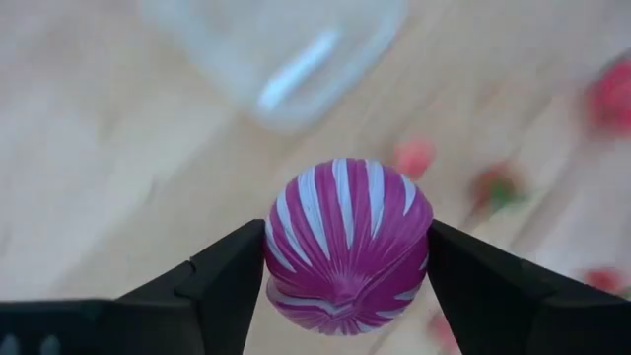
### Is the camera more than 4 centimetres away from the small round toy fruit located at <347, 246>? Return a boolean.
True

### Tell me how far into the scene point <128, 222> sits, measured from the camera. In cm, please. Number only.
20.6

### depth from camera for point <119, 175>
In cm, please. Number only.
20.9

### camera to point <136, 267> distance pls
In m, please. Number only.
0.204

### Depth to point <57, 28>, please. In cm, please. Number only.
21.1

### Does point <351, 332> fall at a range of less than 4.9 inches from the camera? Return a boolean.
True

